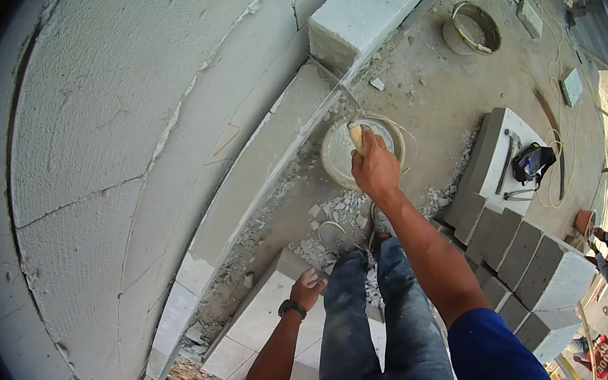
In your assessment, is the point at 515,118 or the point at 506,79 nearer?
the point at 515,118

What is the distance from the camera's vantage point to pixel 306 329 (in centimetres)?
101.6

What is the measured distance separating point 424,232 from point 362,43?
0.312 meters

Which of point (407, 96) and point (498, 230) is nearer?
point (498, 230)

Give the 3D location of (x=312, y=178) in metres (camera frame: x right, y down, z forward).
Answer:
(0.036, -0.047, 0.982)

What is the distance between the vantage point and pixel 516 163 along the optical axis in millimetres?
670

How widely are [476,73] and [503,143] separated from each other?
1.308 ft

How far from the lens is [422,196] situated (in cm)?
96.4

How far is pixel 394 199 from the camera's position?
371 mm

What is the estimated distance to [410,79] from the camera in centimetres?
84.4

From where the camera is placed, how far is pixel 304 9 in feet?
1.040

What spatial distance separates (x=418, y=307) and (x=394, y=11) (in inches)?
27.33

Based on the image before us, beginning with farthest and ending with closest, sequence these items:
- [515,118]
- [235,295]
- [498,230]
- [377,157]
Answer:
[235,295], [515,118], [498,230], [377,157]

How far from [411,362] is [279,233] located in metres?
0.793

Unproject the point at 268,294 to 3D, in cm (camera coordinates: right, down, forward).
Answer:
(-16.1, 44.8, 91.7)

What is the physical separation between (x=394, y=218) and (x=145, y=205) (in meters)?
0.399

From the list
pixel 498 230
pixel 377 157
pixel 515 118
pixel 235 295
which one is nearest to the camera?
pixel 377 157

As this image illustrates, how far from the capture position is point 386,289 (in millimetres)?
693

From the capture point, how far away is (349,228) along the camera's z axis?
1022 millimetres

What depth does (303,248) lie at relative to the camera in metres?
1.053

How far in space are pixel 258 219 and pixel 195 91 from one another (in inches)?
32.90

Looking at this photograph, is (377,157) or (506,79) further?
(506,79)

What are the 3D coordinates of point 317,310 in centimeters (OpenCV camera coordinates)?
(5.9, 57.5, 100.2)
